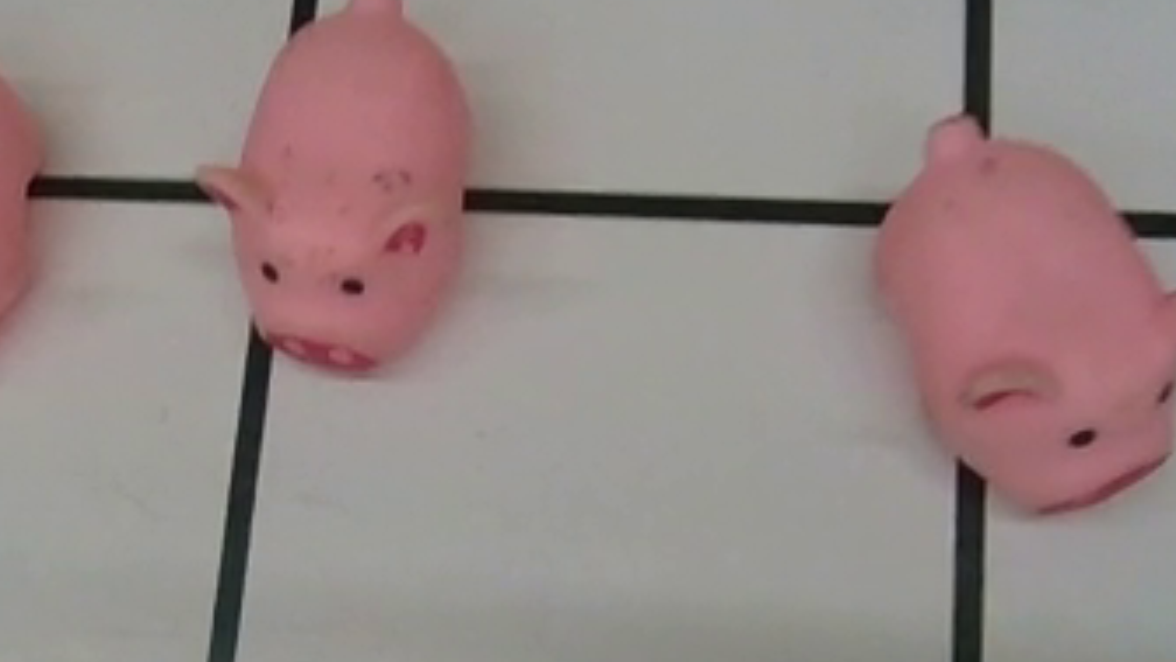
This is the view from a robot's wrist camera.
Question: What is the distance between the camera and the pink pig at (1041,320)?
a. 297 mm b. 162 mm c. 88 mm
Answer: b

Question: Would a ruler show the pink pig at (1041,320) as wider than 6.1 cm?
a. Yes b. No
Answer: b

